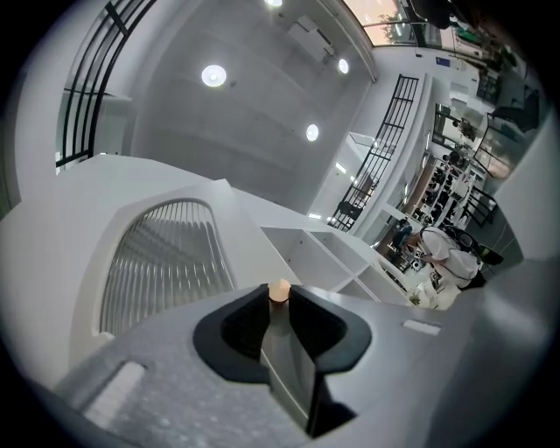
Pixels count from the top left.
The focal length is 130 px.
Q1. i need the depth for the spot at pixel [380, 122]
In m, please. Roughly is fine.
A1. about 3.6 metres

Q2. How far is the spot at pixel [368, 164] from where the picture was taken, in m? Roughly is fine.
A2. about 3.9 metres

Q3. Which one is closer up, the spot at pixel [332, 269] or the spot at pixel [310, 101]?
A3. the spot at pixel [332, 269]

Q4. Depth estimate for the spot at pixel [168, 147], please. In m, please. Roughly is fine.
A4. about 2.9 metres

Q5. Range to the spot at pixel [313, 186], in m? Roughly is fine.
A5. about 5.9 metres

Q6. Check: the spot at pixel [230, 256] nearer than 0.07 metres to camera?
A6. no

